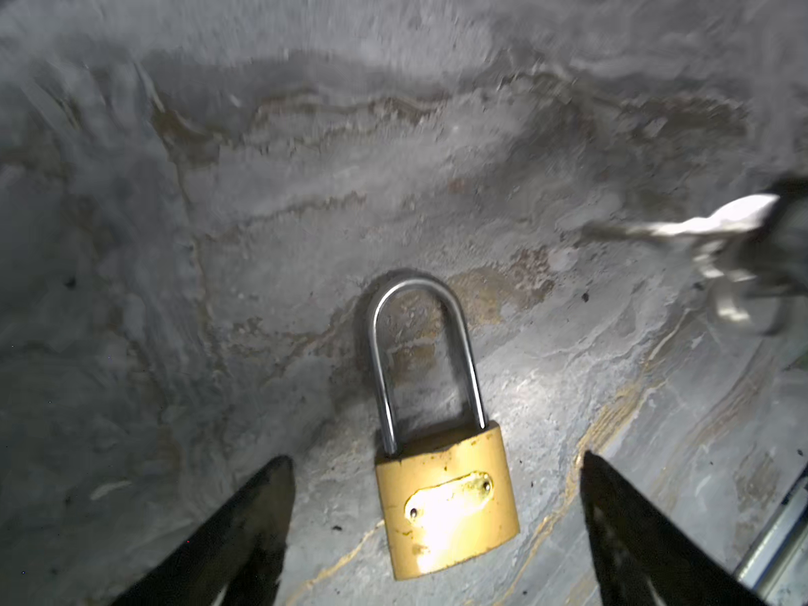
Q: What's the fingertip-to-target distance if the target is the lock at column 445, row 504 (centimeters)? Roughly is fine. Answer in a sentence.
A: The lock at column 445, row 504 is located 6 cm from the end effector's fingertips.
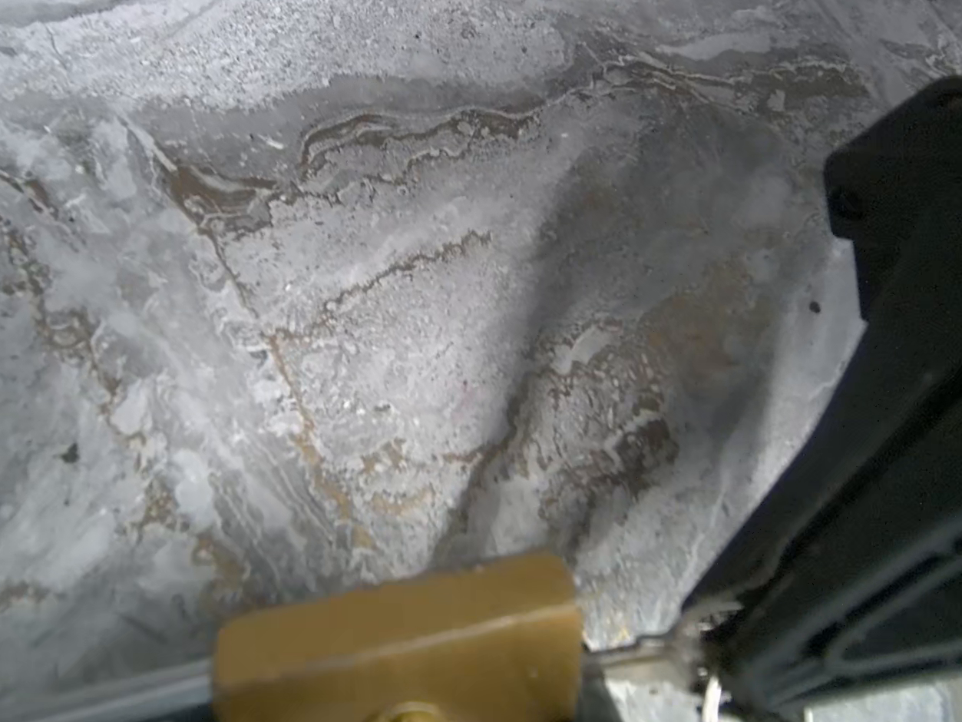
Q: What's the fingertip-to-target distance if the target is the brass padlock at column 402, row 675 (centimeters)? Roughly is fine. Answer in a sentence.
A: The brass padlock at column 402, row 675 is located 4 cm from the end effector's fingertips.
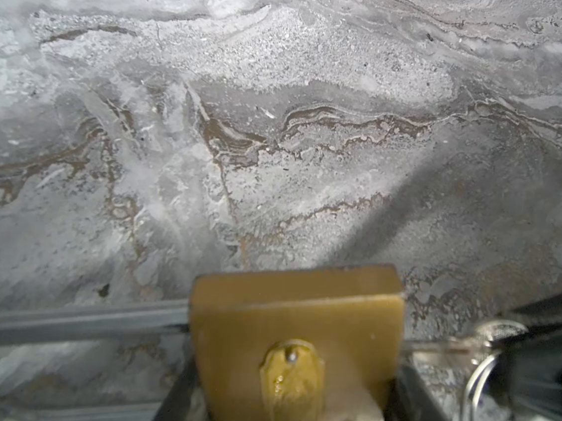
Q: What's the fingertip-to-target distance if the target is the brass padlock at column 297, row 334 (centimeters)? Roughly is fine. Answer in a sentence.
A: The brass padlock at column 297, row 334 is located 3 cm from the end effector's fingertips.
